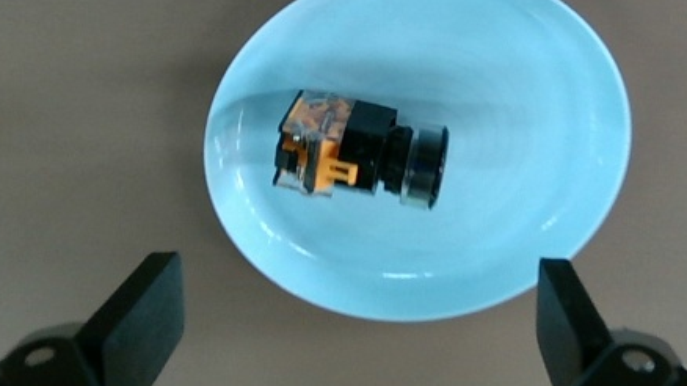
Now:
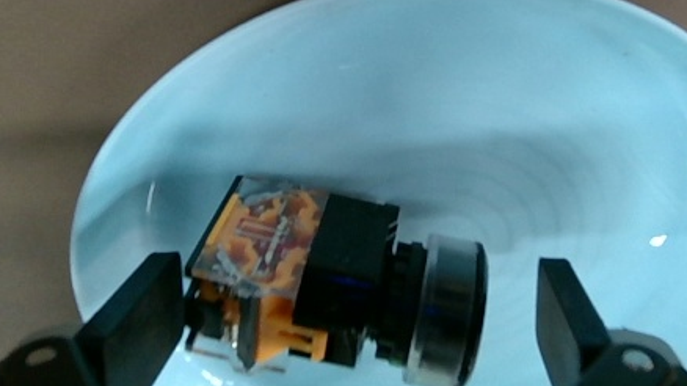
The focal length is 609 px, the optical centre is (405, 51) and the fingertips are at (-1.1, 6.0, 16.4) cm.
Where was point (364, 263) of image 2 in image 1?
[378, 130]
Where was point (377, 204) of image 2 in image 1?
[384, 106]
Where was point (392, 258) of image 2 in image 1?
[393, 131]
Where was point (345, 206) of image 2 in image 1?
[366, 105]
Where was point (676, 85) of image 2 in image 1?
[561, 38]
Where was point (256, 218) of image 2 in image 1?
[314, 110]
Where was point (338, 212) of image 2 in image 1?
[361, 108]
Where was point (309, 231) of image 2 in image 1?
[345, 116]
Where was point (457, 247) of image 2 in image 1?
[431, 129]
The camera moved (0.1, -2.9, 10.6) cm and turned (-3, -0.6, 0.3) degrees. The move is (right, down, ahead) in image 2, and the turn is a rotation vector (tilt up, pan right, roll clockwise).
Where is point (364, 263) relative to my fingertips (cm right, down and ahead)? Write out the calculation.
In image 1: (378, 130)
Lens distortion: small
Corrected for the turn = (378, 130) rotated by (3, 0.6, -0.3) degrees = (385, 98)
Shift in y = 98 - 263 = -165 px
Pixels from centre = 98 - 51 = 47 px
Depth = (focal length * move down - pixels from centre * move ahead) / shift = (609 * (-2.9) - 47 * 10.6) / (-165) = (-1766.1 - 498.2) / (-165) = -2264.3 / (-165) = 13.7 cm
Right of the camera = (x - centre x) * depth / focal length = (364 - 405) * 13.7 / 609 = -0.9 cm
Down from the camera = (y - centre y) * depth / focal length = (263 - 51) * 13.7 / 609 = 4.8 cm
Offset = (right, down, depth) - fingertips = (-0.9, 4.8, 13.7) - (-1.1, 6.0, 16.4) = (0.2, -1.2, -2.7) cm
Would the fingertips close on that exact spot? maybe
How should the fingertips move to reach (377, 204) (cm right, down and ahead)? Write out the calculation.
In image 1: (384, 106)
Lens distortion: small
Corrected for the turn = (384, 106) rotated by (3, 0.6, -0.3) degrees = (391, 74)
Shift in y = 74 - 204 = -130 px
Pixels from centre = 74 - 51 = 23 px
Depth = (focal length * move down - pixels from centre * move ahead) / shift = (609 * (-2.9) - 23 * 10.6) / (-130) = (-1766.1 - 243.8) / (-130) = -2009.9 / (-130) = 15.5 cm
Right of the camera = (x - centre x) * depth / focal length = (377 - 405) * 15.5 / 609 = -0.7 cm
Down from the camera = (y - centre y) * depth / focal length = (204 - 51) * 15.5 / 609 = 3.9 cm
Offset = (right, down, depth) - fingertips = (-0.7, 3.9, 15.5) - (-1.1, 6.0, 16.4) = (0.4, -2.1, -0.9) cm
Would the fingertips close on that exact spot? no
